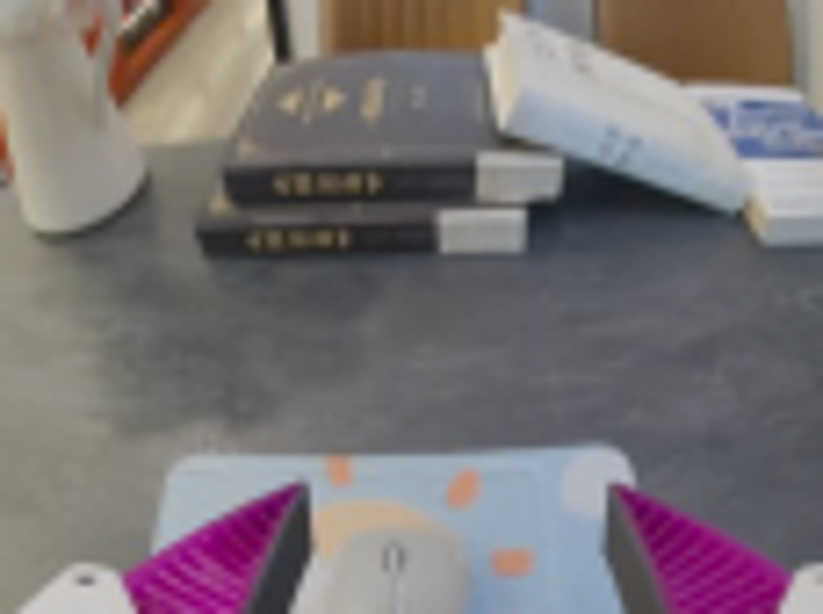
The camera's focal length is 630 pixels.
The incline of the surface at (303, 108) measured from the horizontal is 1 deg.
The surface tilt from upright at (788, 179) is 89 deg.
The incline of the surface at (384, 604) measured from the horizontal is 14 deg.
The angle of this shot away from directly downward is 44 deg.
